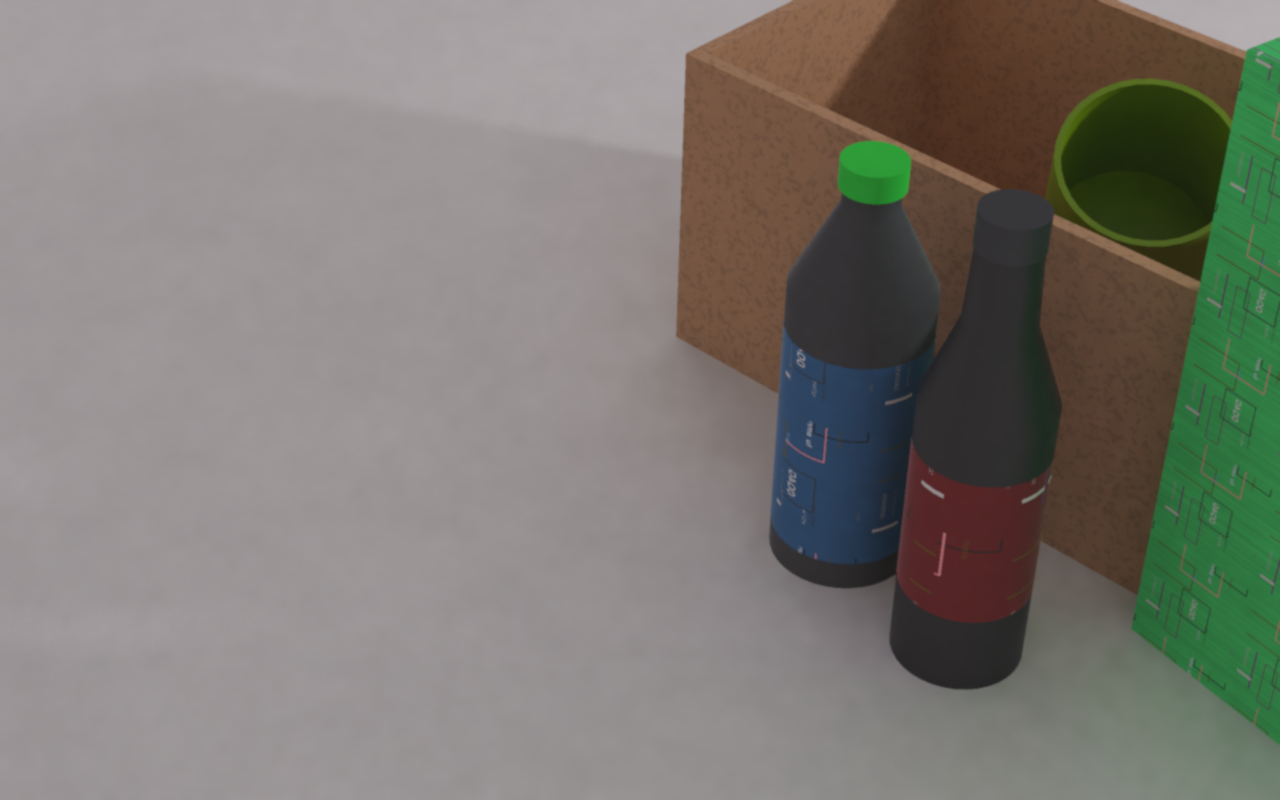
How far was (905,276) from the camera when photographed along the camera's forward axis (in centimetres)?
97.5

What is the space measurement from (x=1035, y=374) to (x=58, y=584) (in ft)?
1.50

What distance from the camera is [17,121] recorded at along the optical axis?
1390mm

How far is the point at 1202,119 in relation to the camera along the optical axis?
107.1cm

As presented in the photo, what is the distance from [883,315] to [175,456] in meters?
0.38

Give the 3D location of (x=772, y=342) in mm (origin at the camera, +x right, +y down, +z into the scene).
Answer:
(68, -29, 1168)

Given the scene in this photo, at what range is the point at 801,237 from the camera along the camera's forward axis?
1.12 meters

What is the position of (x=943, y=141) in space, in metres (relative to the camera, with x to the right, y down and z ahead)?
(0.171, -0.146, 1.291)

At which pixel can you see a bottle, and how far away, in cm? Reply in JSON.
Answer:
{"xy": [980, 462], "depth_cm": 93.5}

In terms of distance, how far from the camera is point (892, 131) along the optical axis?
1.28m

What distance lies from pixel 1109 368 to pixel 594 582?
254 millimetres

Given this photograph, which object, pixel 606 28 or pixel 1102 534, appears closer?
pixel 1102 534

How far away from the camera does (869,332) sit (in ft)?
3.20

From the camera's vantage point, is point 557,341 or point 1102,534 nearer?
point 1102,534

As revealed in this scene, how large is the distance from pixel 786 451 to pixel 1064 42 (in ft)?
1.01

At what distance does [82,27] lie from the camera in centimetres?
148.7

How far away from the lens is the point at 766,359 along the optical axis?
1178mm

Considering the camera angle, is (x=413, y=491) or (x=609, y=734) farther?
(x=413, y=491)
